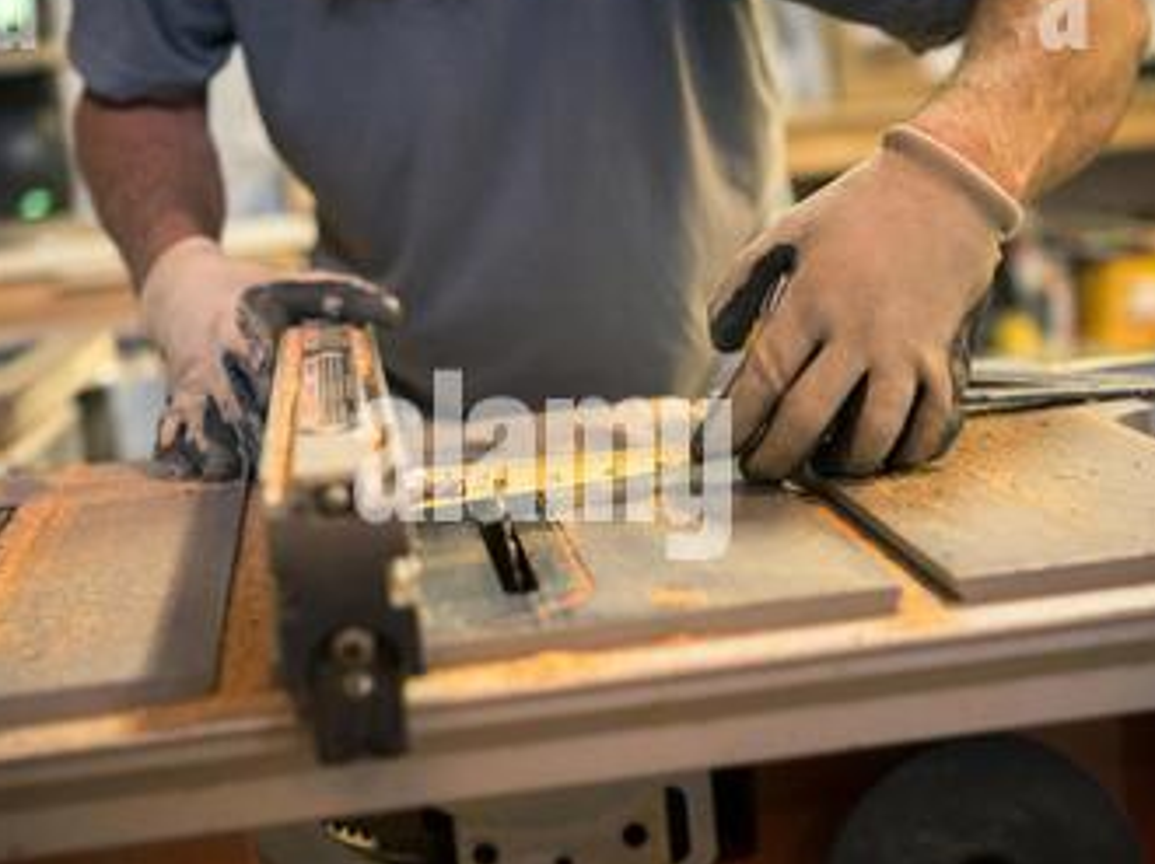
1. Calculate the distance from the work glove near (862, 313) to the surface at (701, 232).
roughly 16.4 inches
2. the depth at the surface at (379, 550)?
roughly 36.3 inches
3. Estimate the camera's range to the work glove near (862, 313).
roughly 43.9 inches
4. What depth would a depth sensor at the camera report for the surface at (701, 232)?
roughly 59.9 inches
